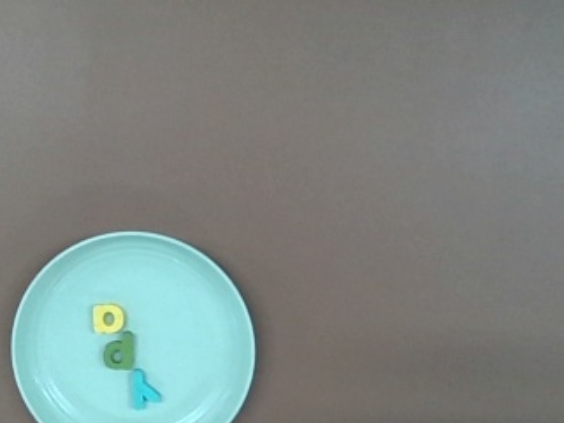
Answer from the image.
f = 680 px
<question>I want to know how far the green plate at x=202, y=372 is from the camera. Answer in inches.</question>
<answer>22</answer>
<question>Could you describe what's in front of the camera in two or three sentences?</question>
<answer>A round, pale turquoise plate sits in the lower left of the view on a plain brown surface, with its bottom edge cut off. Three small letter-shaped pieces, one yellow, one green and one blue, lie on the plate. The rest of the surface is empty.</answer>
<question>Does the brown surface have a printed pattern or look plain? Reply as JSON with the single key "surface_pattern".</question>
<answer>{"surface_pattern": "plain"}</answer>
